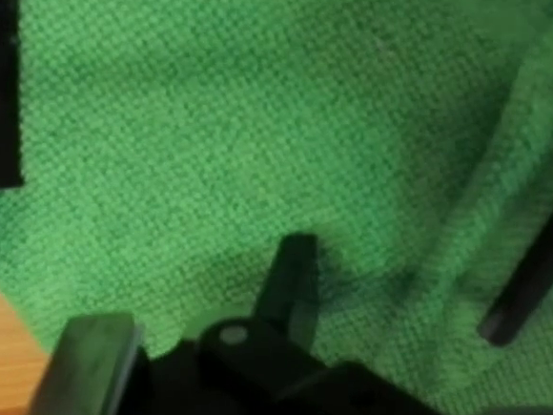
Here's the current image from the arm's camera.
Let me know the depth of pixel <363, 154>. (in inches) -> Depth: 5.8 in.
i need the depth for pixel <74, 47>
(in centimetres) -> Roughly 15.1 cm.
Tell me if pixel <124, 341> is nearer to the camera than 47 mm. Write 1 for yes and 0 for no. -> 0
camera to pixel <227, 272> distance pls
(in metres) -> 0.162 m from the camera.
